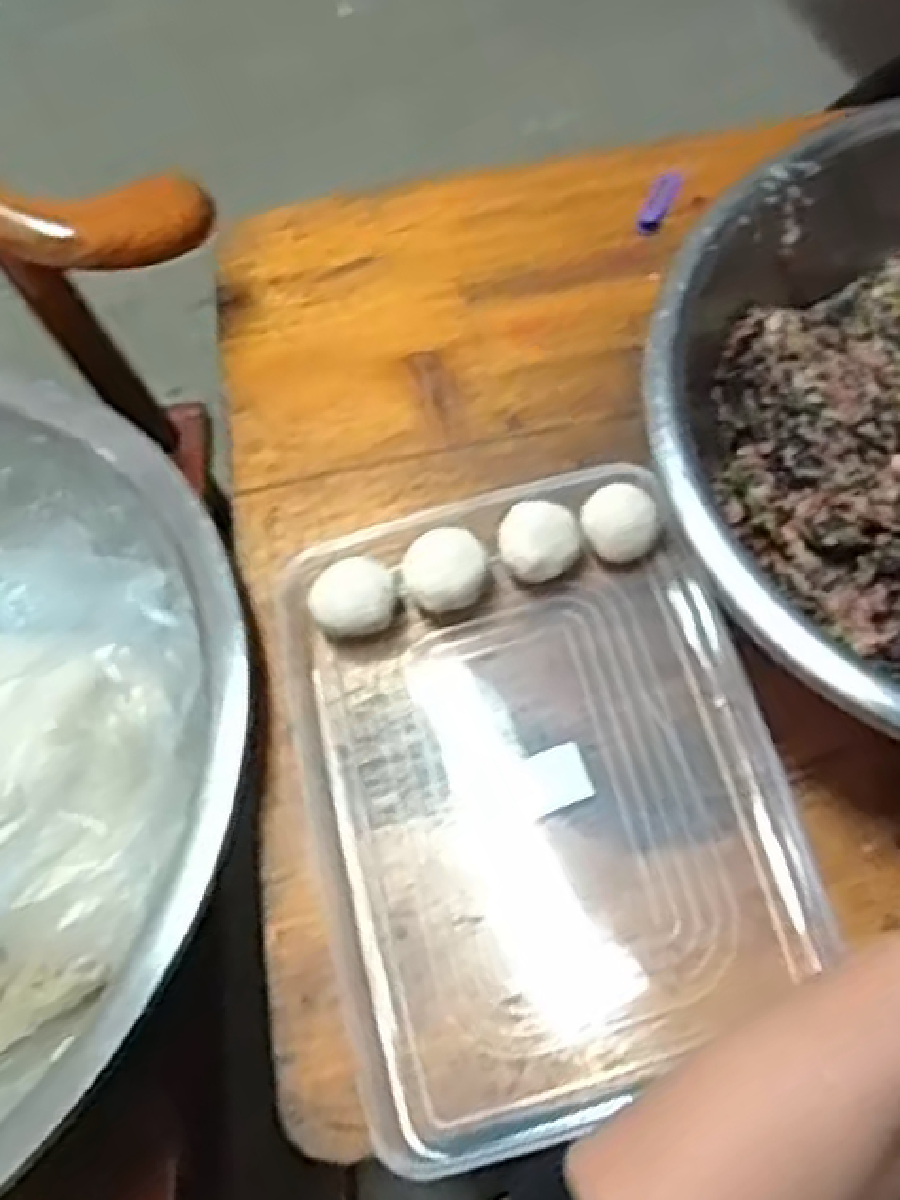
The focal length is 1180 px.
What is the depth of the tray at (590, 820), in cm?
58.3
